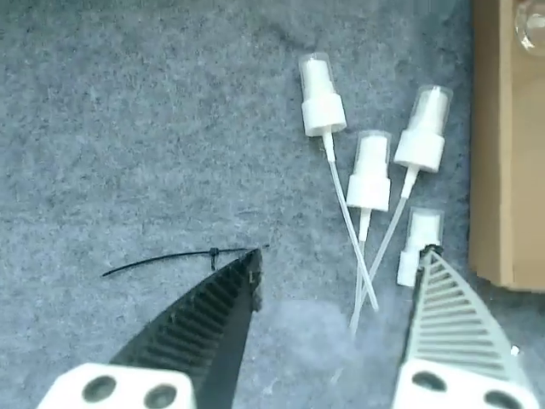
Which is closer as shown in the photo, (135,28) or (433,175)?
(433,175)

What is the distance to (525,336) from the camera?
212mm

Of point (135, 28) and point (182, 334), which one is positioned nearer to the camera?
point (182, 334)

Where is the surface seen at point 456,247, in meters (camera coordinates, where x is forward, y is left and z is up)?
(0.214, -0.103, -0.024)

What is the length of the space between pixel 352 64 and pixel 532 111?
0.098 m

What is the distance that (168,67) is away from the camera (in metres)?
0.234

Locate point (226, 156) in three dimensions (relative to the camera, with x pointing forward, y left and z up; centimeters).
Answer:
(23.1, 2.7, 2.9)

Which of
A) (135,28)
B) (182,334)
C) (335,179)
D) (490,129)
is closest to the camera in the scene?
(182,334)

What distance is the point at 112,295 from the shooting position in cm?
24.8

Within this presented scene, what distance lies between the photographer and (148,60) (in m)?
0.236

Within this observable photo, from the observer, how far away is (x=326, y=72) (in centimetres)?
20.8

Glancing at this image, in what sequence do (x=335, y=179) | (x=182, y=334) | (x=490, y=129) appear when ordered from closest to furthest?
(x=182, y=334), (x=490, y=129), (x=335, y=179)

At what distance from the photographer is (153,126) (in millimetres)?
237

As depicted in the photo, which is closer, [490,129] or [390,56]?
[490,129]

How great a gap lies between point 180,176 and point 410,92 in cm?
14.2

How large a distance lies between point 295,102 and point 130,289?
0.155m

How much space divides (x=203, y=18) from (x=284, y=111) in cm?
7.4

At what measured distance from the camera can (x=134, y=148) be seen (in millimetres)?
240

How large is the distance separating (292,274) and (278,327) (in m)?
0.033

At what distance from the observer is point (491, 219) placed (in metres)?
0.179

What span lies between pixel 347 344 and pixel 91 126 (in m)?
0.206

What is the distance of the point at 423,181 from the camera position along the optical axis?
0.215m

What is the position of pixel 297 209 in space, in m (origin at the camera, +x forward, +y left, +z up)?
(0.226, -0.015, -0.003)
